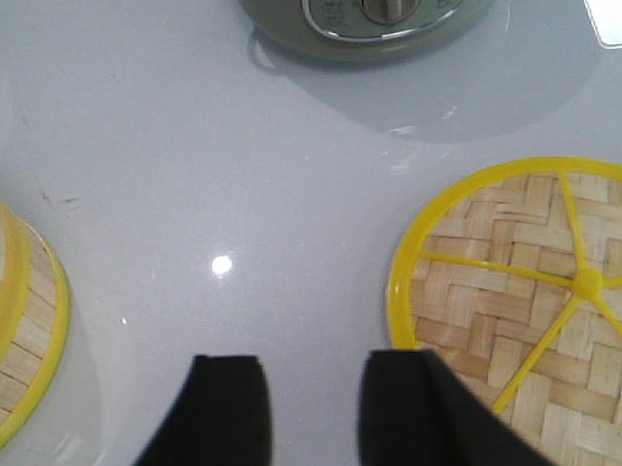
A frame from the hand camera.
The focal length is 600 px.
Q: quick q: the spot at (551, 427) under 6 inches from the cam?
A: No.
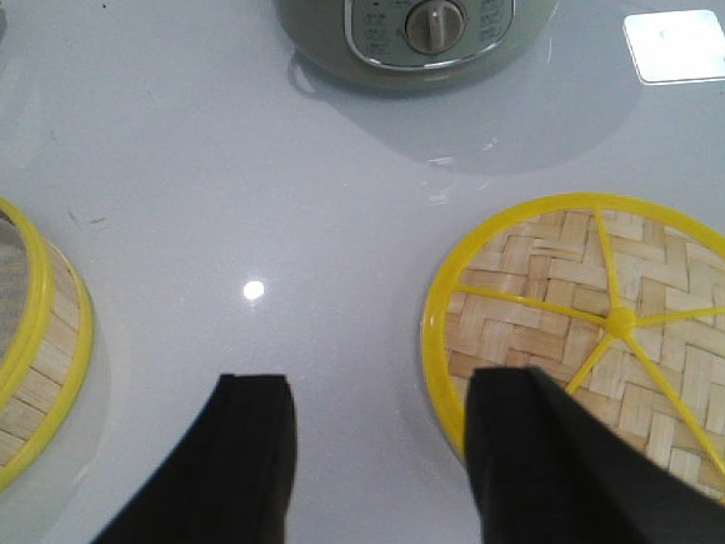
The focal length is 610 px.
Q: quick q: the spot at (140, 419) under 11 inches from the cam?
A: No.
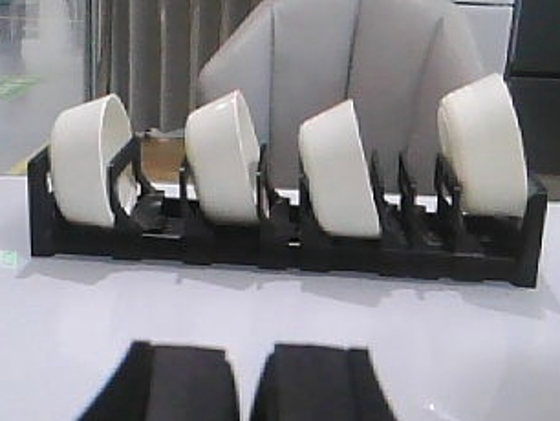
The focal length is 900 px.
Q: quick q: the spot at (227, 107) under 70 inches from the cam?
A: Yes.
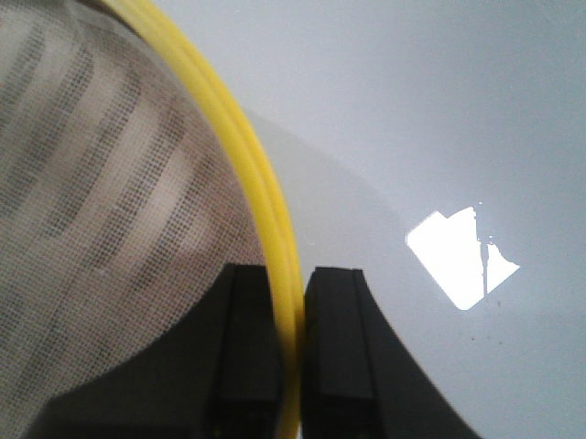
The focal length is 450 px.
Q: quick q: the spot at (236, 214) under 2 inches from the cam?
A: No.
